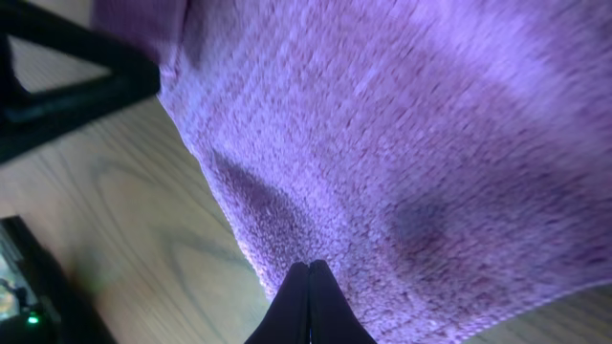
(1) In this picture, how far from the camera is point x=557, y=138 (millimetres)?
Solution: Approximately 86 mm.
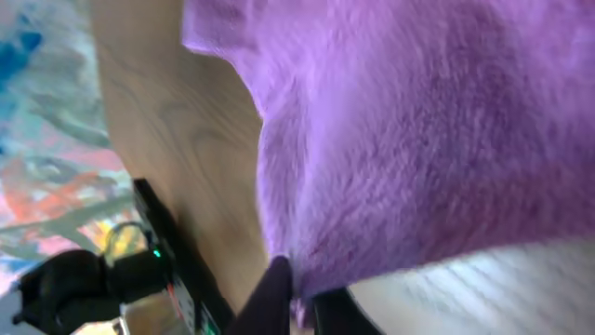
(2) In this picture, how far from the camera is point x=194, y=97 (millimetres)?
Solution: Approximately 297 mm.
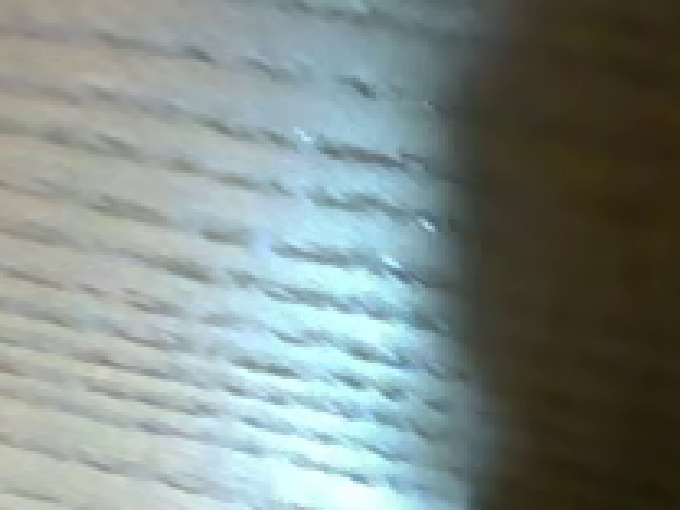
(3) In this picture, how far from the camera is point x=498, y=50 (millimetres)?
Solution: Approximately 69 mm.
